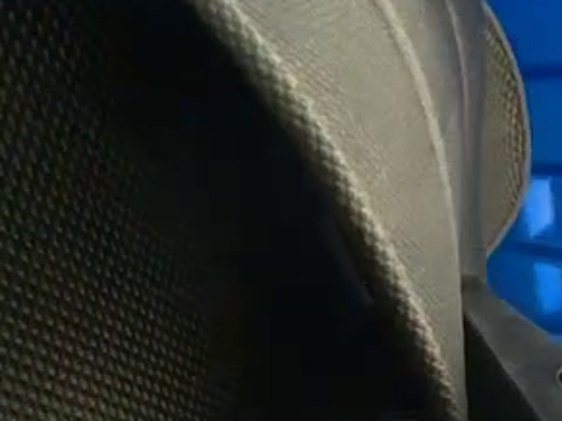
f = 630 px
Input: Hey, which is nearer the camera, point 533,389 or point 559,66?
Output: point 533,389
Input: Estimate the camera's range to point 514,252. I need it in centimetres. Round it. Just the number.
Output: 22
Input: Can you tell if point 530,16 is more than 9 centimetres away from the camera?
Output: Yes
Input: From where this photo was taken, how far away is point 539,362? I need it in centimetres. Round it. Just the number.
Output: 7
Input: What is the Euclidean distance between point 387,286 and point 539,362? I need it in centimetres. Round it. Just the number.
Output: 2
